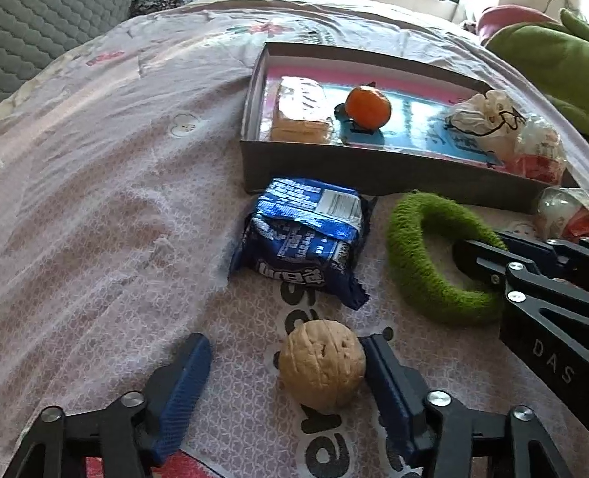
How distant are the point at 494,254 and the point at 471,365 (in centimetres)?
5.5

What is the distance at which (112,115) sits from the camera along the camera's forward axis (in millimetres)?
228

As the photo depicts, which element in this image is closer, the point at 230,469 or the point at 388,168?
the point at 230,469

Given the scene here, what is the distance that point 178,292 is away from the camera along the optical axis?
128mm

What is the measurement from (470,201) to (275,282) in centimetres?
15.1

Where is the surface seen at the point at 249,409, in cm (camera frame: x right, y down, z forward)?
(-1.7, 6.4, 10.0)

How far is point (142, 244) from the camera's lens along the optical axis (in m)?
0.140

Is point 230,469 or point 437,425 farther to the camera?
point 230,469

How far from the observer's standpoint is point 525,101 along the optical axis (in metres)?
0.399

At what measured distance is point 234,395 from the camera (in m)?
0.103

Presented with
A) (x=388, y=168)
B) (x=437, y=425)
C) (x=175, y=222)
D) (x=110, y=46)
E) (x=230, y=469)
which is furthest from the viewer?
(x=110, y=46)

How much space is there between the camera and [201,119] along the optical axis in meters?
0.222

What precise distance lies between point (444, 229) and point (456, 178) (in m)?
0.044

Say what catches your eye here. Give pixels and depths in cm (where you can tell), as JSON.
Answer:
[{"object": "green plush toy", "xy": [587, 88]}, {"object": "walnut", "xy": [322, 364], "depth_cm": 9.5}, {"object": "blue snack packet", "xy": [308, 238], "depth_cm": 12.9}, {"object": "grey quilted cushion", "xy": [1, 24]}]

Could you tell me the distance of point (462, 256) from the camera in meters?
0.144

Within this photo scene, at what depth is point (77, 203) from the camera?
0.151 m

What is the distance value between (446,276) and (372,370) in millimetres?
75

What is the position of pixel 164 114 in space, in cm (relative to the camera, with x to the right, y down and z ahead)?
(-10.9, -10.7, 22.3)
